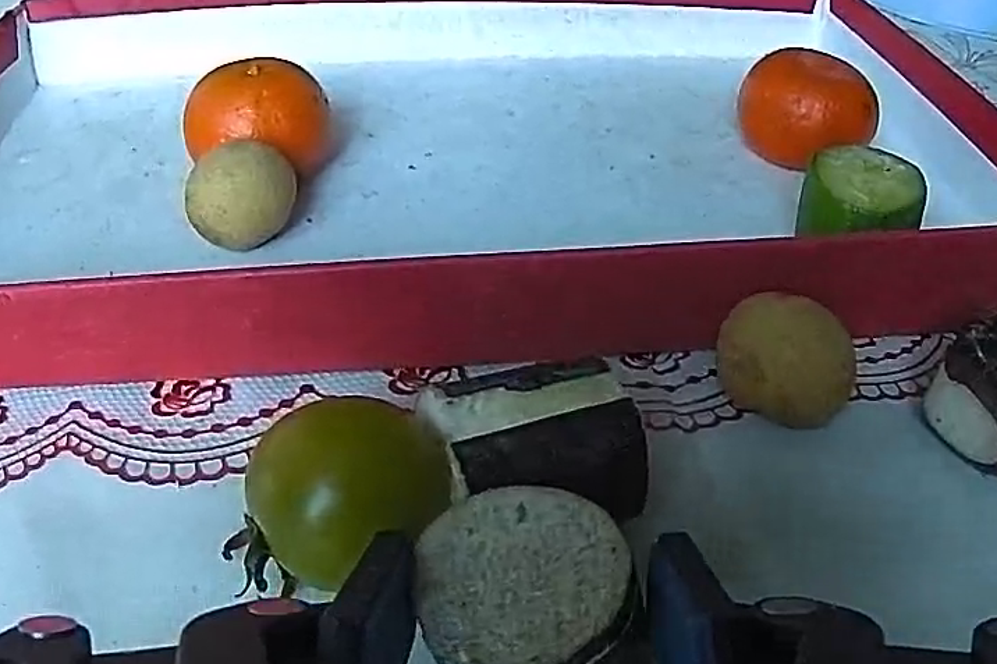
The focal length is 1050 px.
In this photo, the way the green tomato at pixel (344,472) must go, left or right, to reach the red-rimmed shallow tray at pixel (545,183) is right.
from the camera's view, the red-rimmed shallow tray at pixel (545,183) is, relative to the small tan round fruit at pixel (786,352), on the left.
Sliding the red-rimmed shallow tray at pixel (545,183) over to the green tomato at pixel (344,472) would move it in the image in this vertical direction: down.
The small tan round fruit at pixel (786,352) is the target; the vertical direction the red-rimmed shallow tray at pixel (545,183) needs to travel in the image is down.
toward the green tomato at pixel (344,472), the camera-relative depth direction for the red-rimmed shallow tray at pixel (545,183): closer
